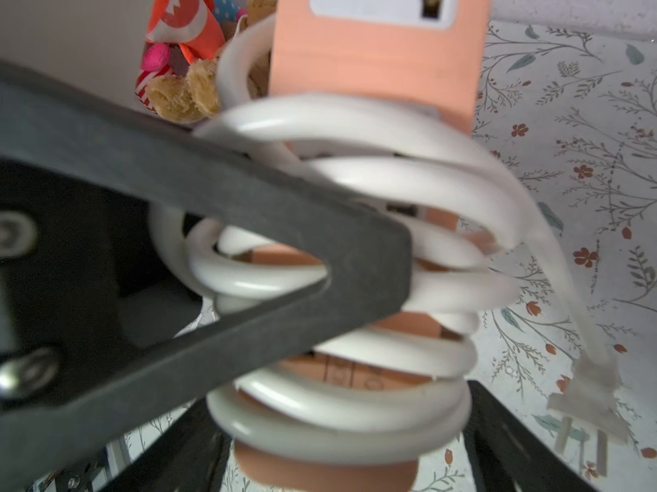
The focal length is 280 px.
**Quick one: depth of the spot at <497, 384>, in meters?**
Around 0.22m

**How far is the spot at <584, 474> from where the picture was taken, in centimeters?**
Around 18cm

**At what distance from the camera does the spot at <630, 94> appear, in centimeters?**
Around 25cm

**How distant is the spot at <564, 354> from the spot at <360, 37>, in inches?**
Around 10in

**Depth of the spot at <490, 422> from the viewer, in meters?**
Around 0.08m

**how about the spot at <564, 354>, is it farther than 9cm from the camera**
Yes

